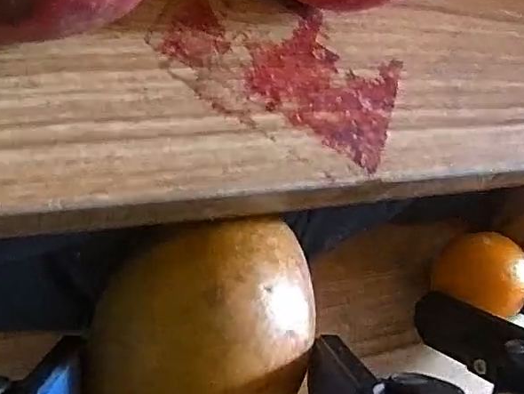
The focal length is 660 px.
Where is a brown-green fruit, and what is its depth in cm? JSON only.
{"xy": [201, 336], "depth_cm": 13.1}
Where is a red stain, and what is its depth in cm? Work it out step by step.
Location: (299, 79)
Endpoints: (161, 17), (393, 112)
Apparent size = √((393 − 161)² + (112 − 17)²) = 251 px
True size ≈ 6.2 cm
Depth = focal length × true size / apparent size = 660 × 6.2 / 251 = 16.3 cm
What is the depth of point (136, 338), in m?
0.134
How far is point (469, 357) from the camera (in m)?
0.181
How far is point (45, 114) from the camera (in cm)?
12.7
